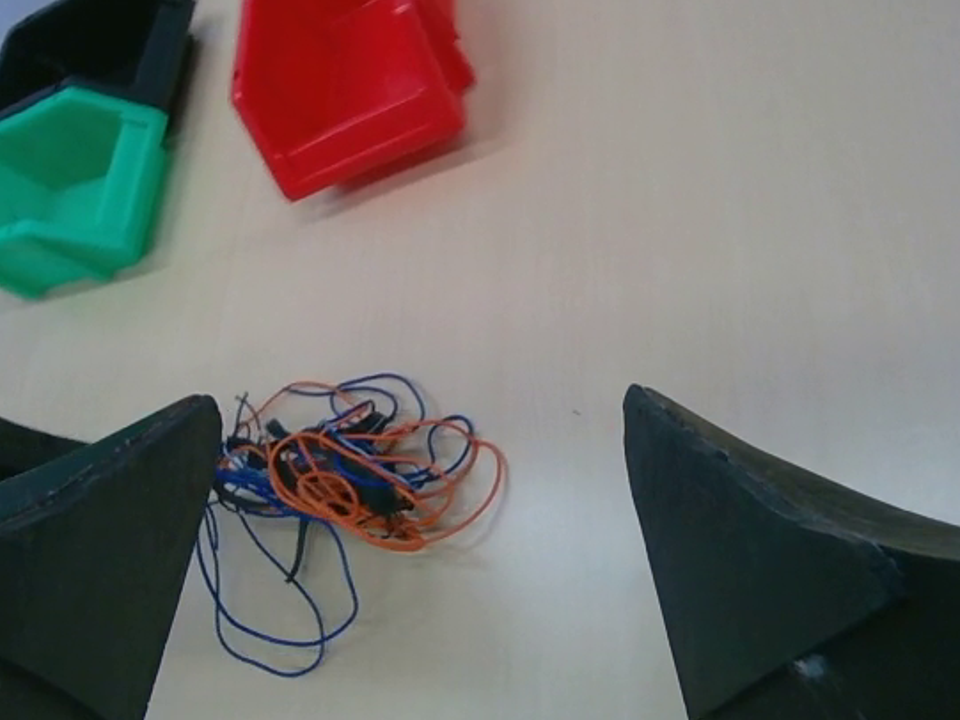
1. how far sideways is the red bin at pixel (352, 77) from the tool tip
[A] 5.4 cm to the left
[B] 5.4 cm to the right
[A] 5.4 cm to the left
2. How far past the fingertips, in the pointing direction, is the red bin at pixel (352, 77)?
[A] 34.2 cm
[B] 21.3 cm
[A] 34.2 cm
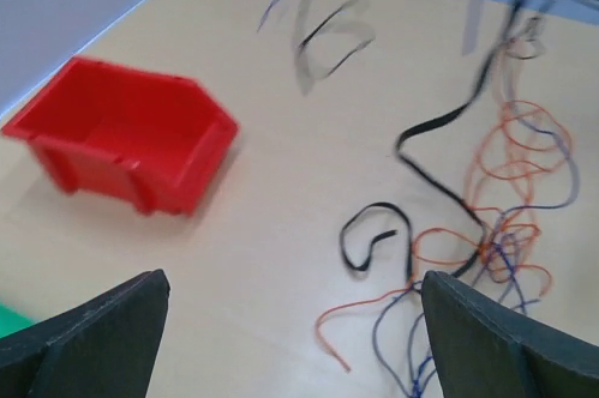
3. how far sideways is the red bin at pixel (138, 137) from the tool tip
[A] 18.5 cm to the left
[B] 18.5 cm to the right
[A] 18.5 cm to the left
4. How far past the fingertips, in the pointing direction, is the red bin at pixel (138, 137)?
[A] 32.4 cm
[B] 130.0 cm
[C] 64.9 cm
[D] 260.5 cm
[A] 32.4 cm
